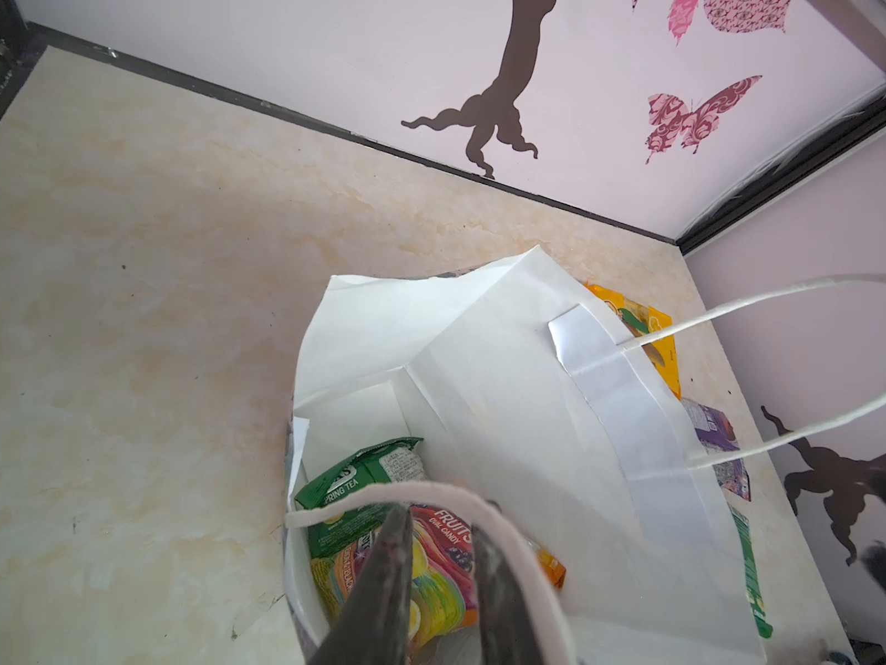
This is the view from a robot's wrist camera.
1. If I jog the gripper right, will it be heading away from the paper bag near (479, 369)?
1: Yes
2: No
2
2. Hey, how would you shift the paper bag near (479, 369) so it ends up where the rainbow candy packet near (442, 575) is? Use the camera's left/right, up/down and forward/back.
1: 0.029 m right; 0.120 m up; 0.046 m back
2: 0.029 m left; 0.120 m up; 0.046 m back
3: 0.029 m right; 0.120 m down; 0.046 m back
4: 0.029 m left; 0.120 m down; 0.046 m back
4
